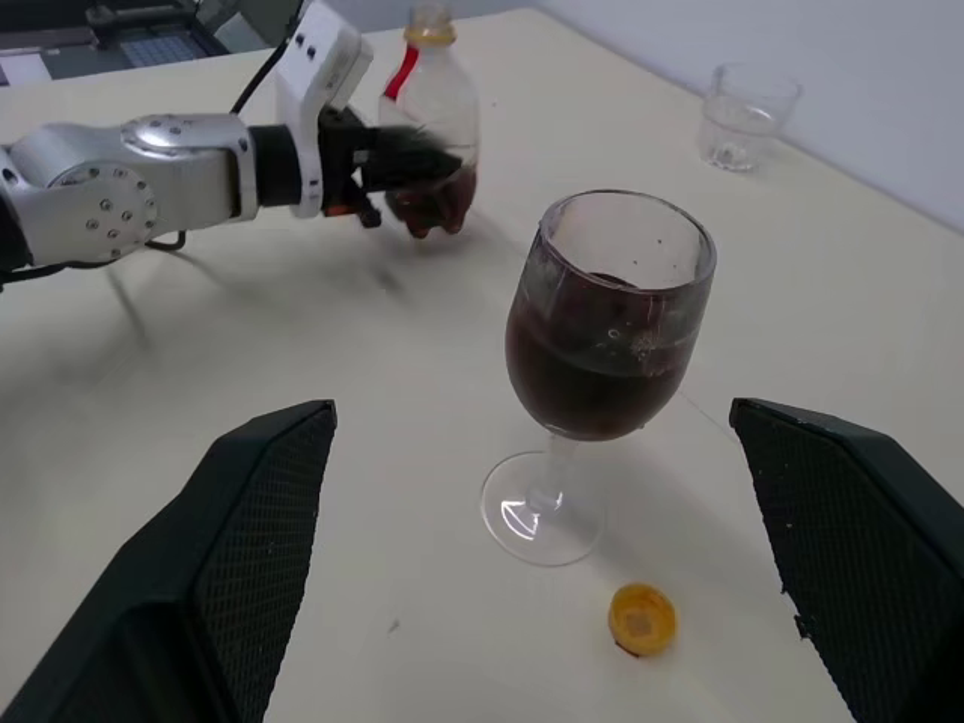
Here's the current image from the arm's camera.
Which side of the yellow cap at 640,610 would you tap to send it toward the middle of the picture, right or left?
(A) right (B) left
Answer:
(A) right
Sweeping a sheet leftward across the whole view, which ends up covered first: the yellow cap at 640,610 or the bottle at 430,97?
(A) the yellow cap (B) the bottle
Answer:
(A) the yellow cap
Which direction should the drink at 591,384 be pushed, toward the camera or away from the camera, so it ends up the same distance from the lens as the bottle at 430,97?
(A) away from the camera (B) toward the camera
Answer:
(A) away from the camera
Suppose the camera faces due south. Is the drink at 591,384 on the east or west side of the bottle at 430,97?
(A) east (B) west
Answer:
(B) west
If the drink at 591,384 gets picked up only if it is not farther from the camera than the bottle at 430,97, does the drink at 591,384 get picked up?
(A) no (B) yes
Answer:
(B) yes
